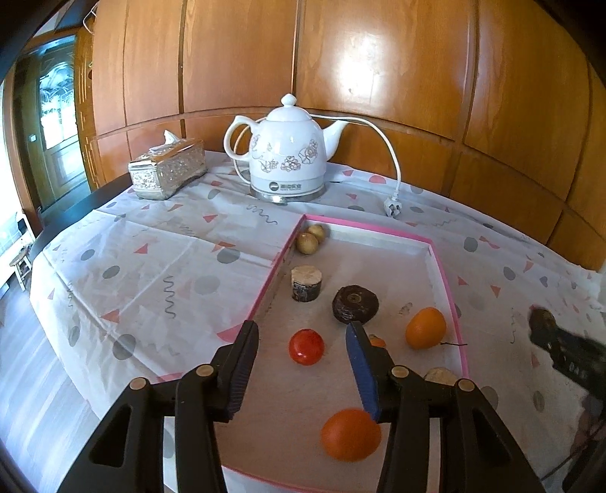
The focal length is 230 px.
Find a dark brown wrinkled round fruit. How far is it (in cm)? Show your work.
Pixel: (355, 303)
Opposite edges: (331, 305), (379, 304)
Apparent size = sqrt((379 - 331)^2 + (305 - 304)^2) = 48 px
Real size: about 4.5 cm
Distance from the camera = focal length * real size / apparent size = 230 * 4.5 / 48 = 21.6 cm
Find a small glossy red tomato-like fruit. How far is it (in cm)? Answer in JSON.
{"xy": [307, 347], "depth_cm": 16.9}
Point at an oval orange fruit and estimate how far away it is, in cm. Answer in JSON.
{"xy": [426, 327], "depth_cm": 17.3}
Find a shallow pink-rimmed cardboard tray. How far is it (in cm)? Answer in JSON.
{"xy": [416, 273], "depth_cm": 27.2}
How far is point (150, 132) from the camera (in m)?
0.614
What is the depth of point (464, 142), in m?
0.363
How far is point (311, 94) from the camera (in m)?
0.423
